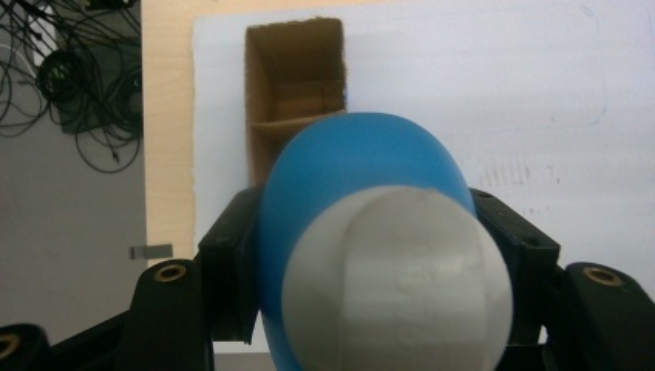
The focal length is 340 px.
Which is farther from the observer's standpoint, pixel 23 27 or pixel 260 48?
pixel 23 27

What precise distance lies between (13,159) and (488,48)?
1651 mm

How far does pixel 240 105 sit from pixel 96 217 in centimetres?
105.2

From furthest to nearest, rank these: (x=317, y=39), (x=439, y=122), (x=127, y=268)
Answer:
(x=127, y=268)
(x=439, y=122)
(x=317, y=39)

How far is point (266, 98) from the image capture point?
41.9 cm

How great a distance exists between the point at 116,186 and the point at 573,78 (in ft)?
4.560

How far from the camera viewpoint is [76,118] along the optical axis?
1.238 m

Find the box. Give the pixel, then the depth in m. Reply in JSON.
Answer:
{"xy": [298, 70], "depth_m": 0.446}

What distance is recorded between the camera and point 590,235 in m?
0.499

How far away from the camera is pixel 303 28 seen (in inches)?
14.22

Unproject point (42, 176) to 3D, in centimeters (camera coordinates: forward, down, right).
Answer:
(126.7, -3.5, -108.7)

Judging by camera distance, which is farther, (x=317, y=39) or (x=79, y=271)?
(x=79, y=271)

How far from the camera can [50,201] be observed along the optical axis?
1.257 m

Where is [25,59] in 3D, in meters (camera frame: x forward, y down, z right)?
(1.301, -0.494, -1.180)

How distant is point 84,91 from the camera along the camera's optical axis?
124.4cm

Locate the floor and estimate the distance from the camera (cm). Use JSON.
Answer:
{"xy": [62, 226], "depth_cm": 124.7}

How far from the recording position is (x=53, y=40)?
1264mm

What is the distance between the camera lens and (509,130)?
48.9 cm

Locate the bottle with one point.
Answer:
(348, 163)

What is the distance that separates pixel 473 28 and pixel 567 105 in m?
0.189
